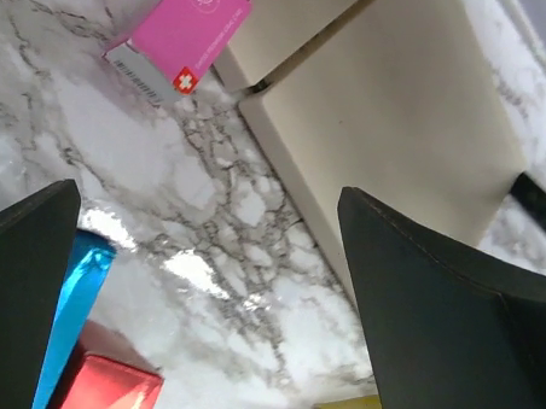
Compared with the fingertips, the pink box at (178,40) sits off to the side by 14 mm left.
To line up with the red box at (108,386), the gripper must shift left.
Only counting the approach direction, the pink box at (178,40) is forward of the fingertip plane by 84 mm.
